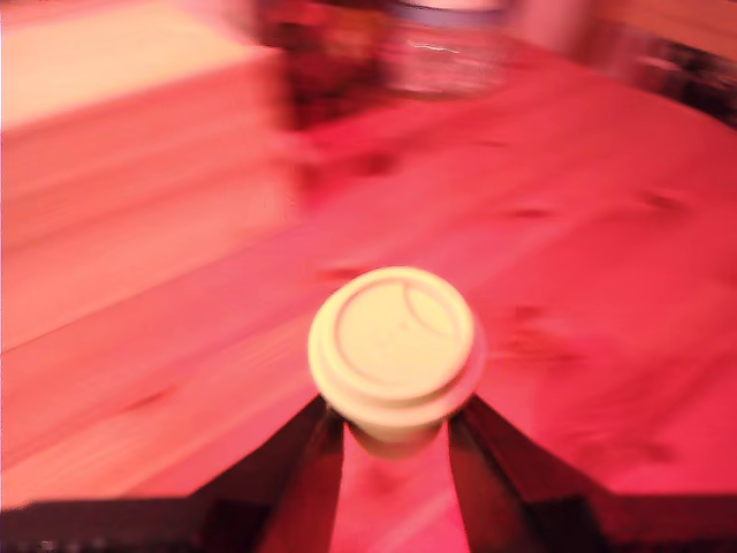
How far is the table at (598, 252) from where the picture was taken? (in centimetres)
38.8 centimetres.
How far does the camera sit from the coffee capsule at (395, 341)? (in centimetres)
10.4 centimetres.
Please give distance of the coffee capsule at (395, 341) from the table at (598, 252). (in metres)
0.329 metres.
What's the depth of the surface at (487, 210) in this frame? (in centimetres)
42.3 centimetres.
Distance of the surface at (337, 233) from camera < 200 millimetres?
No.
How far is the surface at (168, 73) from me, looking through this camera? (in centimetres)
29.9 centimetres.
